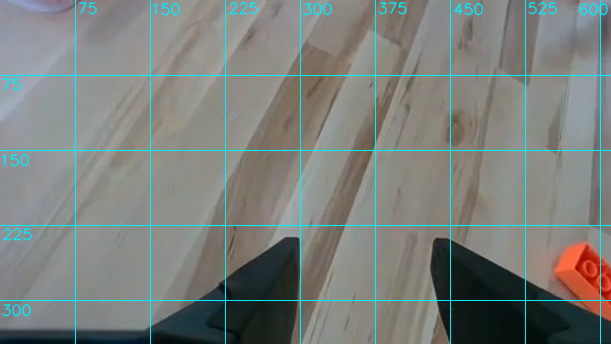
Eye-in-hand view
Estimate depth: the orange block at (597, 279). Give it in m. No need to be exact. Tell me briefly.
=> Depth: 0.28 meters.
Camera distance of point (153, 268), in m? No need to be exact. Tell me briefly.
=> Estimated at 0.23 meters.
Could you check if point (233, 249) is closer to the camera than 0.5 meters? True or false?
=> True
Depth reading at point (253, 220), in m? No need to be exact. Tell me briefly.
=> Looks like 0.26 meters.
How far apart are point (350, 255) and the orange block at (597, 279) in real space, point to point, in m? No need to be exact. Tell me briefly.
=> Straight line: 0.20 meters.
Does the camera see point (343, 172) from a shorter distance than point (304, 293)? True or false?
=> False
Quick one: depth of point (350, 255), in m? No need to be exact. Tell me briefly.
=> 0.26 meters or so.
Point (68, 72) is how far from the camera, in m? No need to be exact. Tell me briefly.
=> Looks like 0.26 meters.
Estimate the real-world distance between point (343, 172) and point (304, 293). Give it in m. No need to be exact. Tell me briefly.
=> Best guess: 0.09 meters.
